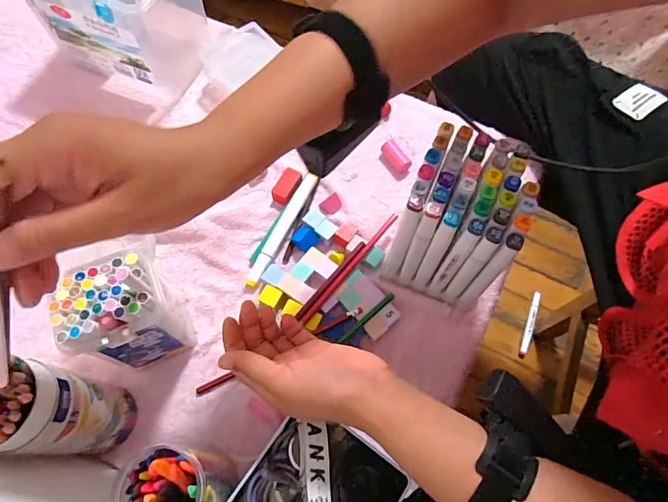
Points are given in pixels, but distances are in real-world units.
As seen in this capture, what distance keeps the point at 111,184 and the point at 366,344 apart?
30.7 cm

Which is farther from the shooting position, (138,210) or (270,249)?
(270,249)

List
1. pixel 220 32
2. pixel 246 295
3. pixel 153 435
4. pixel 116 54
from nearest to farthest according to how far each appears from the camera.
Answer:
pixel 153 435, pixel 246 295, pixel 116 54, pixel 220 32

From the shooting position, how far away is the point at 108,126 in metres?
0.210

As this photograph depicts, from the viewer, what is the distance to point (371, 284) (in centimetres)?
47.4

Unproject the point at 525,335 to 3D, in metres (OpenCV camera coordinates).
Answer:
(0.418, 0.187, 0.953)

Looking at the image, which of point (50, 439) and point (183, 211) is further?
point (50, 439)

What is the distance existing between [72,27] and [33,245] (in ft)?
1.538

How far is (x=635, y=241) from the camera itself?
1.516 feet

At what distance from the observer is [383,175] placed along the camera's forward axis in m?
0.552

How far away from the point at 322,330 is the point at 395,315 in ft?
0.256

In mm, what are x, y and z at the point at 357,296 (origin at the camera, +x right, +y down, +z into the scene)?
(25, 50, 467)

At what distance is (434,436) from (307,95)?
23.9cm

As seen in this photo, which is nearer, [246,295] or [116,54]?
[246,295]

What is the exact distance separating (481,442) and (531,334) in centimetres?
72.5

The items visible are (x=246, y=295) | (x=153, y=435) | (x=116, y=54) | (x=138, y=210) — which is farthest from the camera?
(x=116, y=54)

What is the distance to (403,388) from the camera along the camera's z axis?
324mm

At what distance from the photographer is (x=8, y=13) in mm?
652

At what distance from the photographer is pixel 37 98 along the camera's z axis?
58.4 centimetres

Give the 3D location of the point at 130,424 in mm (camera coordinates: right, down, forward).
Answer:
(-200, 172, 423)

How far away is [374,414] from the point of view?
0.306 meters

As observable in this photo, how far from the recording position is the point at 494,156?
1.249 feet
